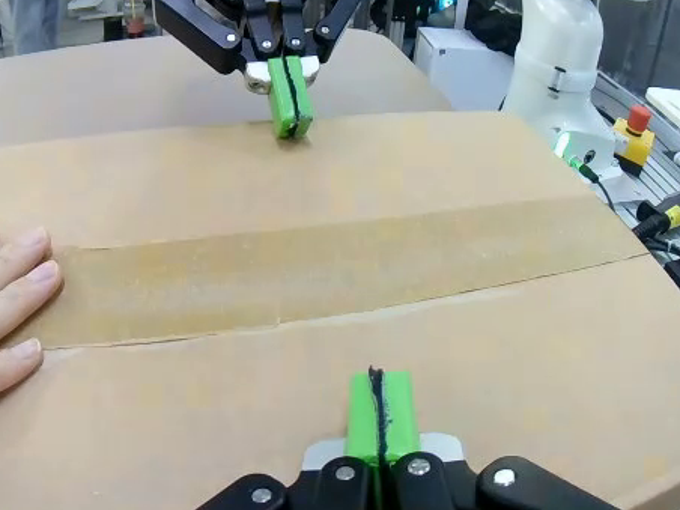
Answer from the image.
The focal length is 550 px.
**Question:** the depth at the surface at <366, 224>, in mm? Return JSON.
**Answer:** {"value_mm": 220}

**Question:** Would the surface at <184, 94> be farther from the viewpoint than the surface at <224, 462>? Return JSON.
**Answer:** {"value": true}

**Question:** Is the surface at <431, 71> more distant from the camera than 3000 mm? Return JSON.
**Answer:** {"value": false}

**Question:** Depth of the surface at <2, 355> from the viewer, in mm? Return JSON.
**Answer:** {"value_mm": 146}

